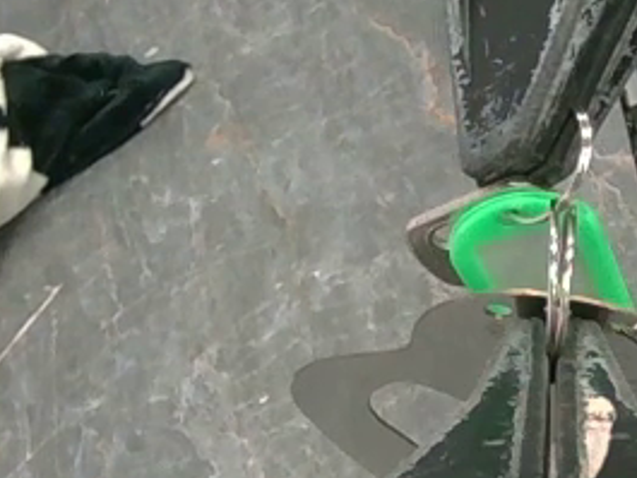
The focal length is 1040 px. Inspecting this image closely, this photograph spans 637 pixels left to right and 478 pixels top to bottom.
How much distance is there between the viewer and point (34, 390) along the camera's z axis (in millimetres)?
662

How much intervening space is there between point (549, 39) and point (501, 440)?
0.059 m

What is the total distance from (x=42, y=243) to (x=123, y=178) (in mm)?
66

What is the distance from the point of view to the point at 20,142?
0.727 meters

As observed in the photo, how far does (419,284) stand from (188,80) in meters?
0.277

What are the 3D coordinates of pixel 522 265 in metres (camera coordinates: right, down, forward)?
(0.029, 0.004, 0.146)

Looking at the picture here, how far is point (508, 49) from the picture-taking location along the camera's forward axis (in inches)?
5.54

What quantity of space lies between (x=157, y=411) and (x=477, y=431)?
0.524m

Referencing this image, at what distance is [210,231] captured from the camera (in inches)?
26.63

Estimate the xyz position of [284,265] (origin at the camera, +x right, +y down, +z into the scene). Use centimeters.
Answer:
(-1.7, 1.6, 63.3)

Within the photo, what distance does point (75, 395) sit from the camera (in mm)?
647

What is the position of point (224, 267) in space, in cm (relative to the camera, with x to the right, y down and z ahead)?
(-5.2, 1.7, 65.3)

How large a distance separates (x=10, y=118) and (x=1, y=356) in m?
0.153

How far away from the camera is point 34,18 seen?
2.982 ft

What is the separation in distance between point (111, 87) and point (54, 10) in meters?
0.167

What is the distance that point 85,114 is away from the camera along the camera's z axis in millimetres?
759

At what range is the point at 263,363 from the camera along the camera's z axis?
598 millimetres

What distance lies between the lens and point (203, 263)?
2.179ft
